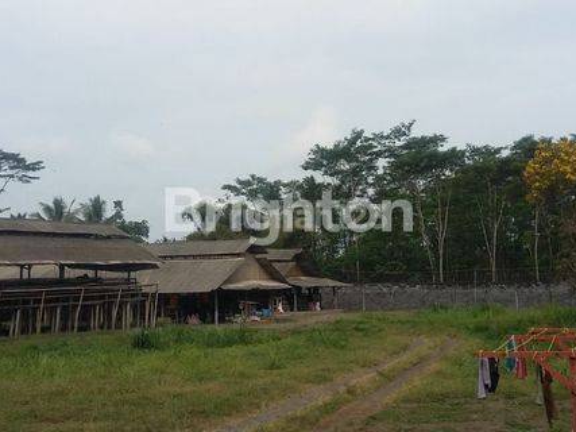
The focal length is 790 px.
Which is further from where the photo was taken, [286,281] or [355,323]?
[286,281]

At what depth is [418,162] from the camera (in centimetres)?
4737

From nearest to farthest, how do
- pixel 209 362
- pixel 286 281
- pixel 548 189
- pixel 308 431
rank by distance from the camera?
pixel 308 431, pixel 209 362, pixel 548 189, pixel 286 281

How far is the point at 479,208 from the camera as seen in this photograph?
154 feet

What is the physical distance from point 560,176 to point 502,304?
927cm

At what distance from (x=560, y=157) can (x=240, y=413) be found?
25.3m

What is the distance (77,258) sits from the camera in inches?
1313

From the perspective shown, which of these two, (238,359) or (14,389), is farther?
(238,359)

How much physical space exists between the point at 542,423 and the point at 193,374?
27.0 feet

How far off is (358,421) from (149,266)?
25207 millimetres

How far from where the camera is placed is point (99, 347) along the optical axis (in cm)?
2505

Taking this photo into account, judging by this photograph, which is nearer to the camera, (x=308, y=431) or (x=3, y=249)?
(x=308, y=431)

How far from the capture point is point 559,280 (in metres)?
39.0

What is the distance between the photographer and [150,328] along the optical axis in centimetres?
3260

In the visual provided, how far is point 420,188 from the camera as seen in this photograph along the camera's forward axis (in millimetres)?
49555

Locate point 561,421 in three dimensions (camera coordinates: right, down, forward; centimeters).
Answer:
(425, 319, 1227)

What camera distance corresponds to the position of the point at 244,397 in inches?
577

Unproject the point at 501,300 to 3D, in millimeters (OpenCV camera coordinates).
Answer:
(11159, 4413, 41397)

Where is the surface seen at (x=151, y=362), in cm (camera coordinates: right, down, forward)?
(-347, 373, 2016)

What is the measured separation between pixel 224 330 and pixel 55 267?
16898mm

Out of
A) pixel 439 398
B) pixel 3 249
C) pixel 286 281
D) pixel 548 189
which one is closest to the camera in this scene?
pixel 439 398

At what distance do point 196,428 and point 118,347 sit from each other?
13.6 m

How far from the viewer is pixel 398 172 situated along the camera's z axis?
161 ft
